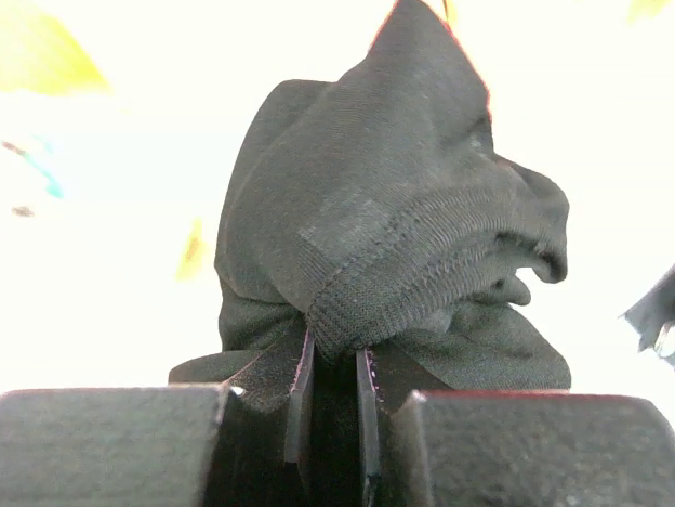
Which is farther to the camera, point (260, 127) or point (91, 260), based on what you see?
point (91, 260)

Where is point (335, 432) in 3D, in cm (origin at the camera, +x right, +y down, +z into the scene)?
(0.0, 4.2, 9.7)

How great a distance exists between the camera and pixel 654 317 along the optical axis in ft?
1.12

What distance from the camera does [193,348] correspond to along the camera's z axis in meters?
0.37

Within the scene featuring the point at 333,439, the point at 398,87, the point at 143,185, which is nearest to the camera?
the point at 333,439

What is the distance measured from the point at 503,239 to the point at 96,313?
36.5 cm

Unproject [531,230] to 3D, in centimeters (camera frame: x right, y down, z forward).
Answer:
(6.3, -0.8, 13.7)

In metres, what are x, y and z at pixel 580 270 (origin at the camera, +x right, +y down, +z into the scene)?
(0.207, 0.014, 0.356)

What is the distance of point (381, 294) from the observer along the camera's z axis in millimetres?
100

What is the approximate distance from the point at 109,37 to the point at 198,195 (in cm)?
20.7

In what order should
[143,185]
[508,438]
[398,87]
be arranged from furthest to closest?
[143,185] > [398,87] > [508,438]

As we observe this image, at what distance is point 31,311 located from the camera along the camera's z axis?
1.242 ft

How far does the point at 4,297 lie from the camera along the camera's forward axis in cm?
38.0

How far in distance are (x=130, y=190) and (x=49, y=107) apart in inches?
4.05

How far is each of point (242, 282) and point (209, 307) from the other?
25.1 cm

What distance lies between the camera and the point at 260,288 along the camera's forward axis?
0.13 m

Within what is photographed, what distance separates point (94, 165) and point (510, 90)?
39.3cm

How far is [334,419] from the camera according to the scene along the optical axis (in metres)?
0.10

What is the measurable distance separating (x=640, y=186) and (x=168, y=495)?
17.45 inches

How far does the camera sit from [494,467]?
0.03 m

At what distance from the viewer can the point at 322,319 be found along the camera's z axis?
9.9cm

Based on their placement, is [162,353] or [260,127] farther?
[162,353]

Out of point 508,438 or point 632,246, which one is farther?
point 632,246
